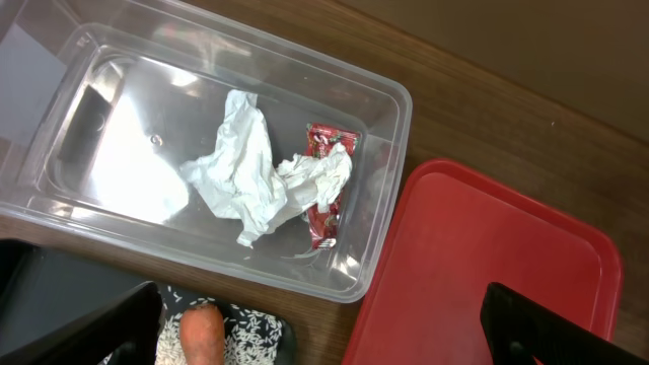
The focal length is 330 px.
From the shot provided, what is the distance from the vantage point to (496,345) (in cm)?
8.8

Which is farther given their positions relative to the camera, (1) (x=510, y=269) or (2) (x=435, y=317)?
(1) (x=510, y=269)

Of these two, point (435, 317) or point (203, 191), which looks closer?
point (203, 191)

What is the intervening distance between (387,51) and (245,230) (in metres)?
0.27

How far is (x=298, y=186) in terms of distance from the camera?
31.6 centimetres

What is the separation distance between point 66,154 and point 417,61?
39.5cm

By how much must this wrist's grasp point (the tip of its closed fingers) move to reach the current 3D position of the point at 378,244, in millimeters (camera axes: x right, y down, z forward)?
(43, 14, 162)

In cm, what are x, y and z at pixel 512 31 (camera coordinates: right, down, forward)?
(20.7, -16.7, 35.9)

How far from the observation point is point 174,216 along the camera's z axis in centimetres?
32.4

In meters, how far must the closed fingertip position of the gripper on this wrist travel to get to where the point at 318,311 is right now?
0.26

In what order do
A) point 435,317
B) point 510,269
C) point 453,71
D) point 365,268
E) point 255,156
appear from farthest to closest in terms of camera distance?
point 453,71
point 510,269
point 435,317
point 255,156
point 365,268

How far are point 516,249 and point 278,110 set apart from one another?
32.4 centimetres

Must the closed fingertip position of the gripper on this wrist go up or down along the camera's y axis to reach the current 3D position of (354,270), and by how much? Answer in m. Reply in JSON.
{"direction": "down", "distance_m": 0.039}

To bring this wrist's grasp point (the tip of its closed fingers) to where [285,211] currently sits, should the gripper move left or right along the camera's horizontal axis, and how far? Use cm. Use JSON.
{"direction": "left", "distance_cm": 3.7}

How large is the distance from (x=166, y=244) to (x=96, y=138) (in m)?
0.13

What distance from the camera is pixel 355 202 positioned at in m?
0.35

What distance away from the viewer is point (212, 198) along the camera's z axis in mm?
320

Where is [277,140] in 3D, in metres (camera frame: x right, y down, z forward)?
(-0.051, -0.046, 0.354)

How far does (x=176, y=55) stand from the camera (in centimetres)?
33.9

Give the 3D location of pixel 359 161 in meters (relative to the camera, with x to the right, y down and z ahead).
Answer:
(0.037, -0.024, 0.360)

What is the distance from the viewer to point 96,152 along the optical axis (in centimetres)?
31.9

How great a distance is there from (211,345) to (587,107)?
53.1 centimetres

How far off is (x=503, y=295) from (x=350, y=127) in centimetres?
29.8

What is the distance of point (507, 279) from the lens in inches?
15.09

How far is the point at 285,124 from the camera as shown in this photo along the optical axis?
358 millimetres

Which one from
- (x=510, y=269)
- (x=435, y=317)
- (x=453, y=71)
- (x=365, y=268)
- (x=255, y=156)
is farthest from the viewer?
(x=453, y=71)

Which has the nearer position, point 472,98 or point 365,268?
point 365,268
